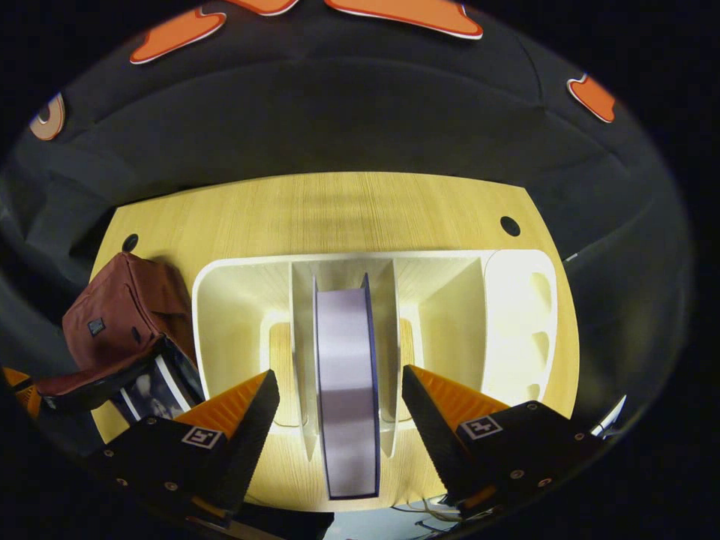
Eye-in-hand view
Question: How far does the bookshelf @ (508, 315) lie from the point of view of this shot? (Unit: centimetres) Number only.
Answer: 18.3

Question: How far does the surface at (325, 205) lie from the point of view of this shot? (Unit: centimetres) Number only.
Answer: 41.5

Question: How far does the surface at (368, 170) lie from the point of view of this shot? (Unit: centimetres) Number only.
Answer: 43.0

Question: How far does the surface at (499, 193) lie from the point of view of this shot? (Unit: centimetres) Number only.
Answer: 46.8

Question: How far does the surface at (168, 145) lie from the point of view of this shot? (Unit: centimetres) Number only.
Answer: 22.6

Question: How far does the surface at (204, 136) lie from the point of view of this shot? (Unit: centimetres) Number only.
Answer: 23.9

